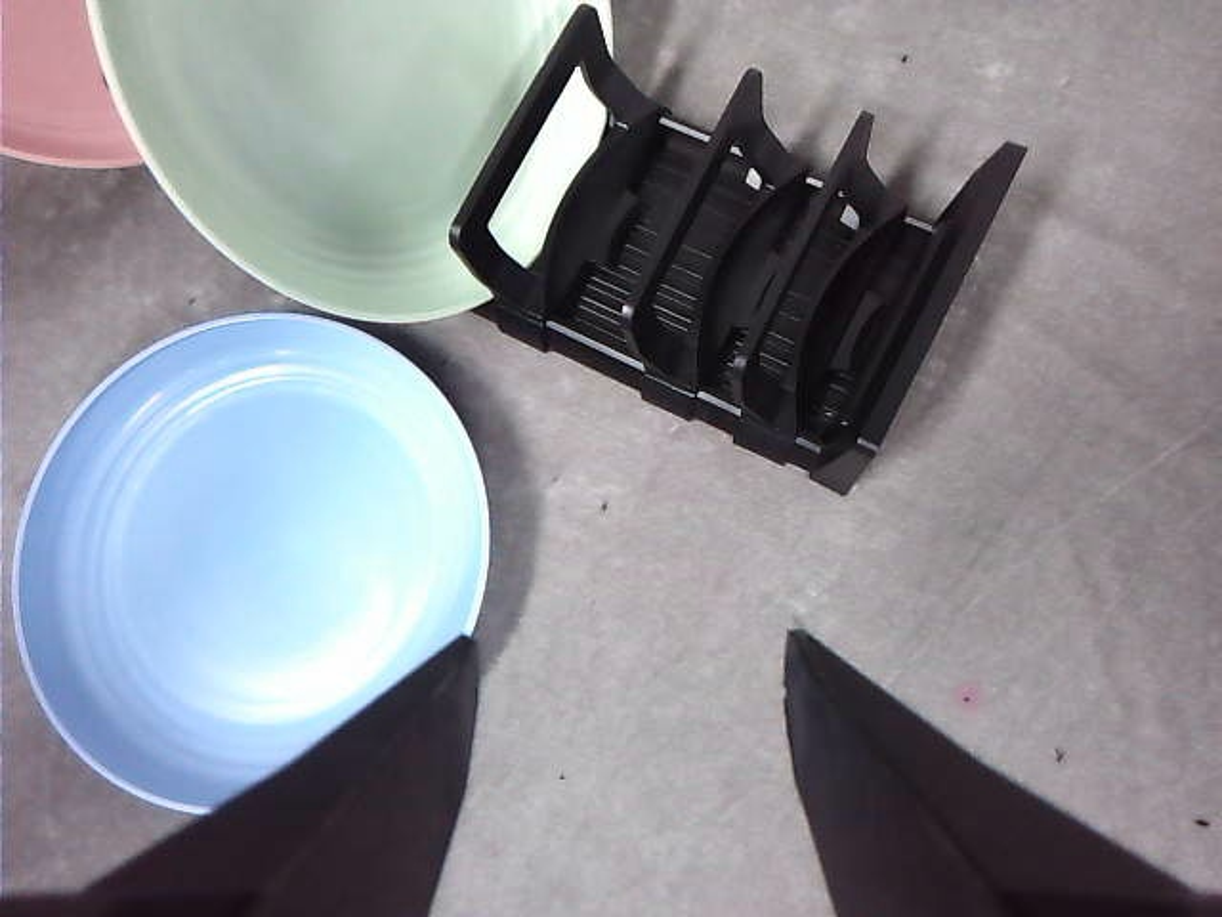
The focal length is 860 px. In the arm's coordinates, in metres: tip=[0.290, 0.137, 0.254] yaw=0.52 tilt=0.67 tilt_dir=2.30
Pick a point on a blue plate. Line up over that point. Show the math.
Blue plate: pixel (239, 545)
Spot straight below the gripper: (716, 690)
Offset right in the image: about -0.199 m
Offset up in the image: about 0.057 m
Image right, in the arm's axes = (cos(yaw), sin(yaw)) = (cos(0.52), sin(0.52)) = (0.868, 0.497)
Image up, in the arm's axes = (-sin(yaw), cos(yaw)) = (-0.497, 0.868)
Move = offset right * image right + offset up * image up = -0.199 * (0.868, 0.497) + 0.057 * (-0.497, 0.868) = (-0.201, -0.049) m
Goal = tip + move = (0.290, 0.137) + (-0.201, -0.049) = (0.089, 0.088) m
Distance to move = sqrt((-0.201)^2 + (-0.049)^2) = 0.207 m
Lined up to begin with (within 0.02 m)? 0.207 >= 0.02, so no
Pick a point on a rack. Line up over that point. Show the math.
Rack: pixel (745, 287)
Spot straight below the gripper: (716, 690)
Offset right in the image: about 0.017 m
Offset up in the image: about 0.158 m
Image right, in the arm's axes = (cos(yaw), sin(yaw)) = (cos(0.52), sin(0.52)) = (0.868, 0.497)
Image up, in the arm's axes = (-sin(yaw), cos(yaw)) = (-0.497, 0.868)
Move = offset right * image right + offset up * image up = 0.017 * (0.868, 0.497) + 0.158 * (-0.497, 0.868) = (-0.064, 0.146) m
Goal = tip + move = (0.290, 0.137) + (-0.064, 0.146) = (0.226, 0.283) m
Distance to move = sqrt((-0.064)^2 + 0.146^2) = 0.159 m
Lined up to begin with (within 0.02 m)? 0.159 >= 0.02, so no
